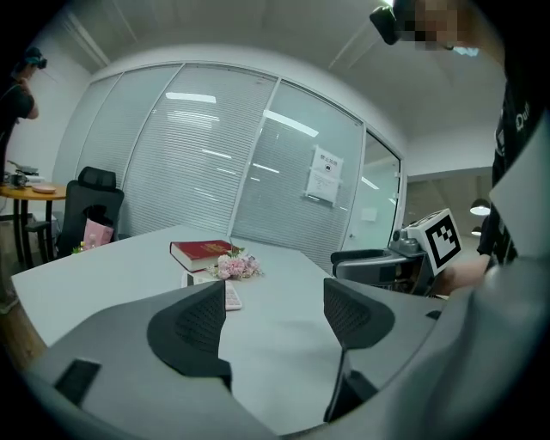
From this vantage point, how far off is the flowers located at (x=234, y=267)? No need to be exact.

40 cm

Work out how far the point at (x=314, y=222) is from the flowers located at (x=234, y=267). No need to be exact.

93 cm

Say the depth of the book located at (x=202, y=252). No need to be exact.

45 cm

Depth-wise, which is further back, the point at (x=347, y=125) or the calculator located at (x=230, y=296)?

the point at (x=347, y=125)

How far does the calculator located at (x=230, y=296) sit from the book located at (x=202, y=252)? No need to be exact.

22 cm

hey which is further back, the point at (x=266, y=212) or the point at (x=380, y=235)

the point at (x=380, y=235)

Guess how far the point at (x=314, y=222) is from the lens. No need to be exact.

117 cm

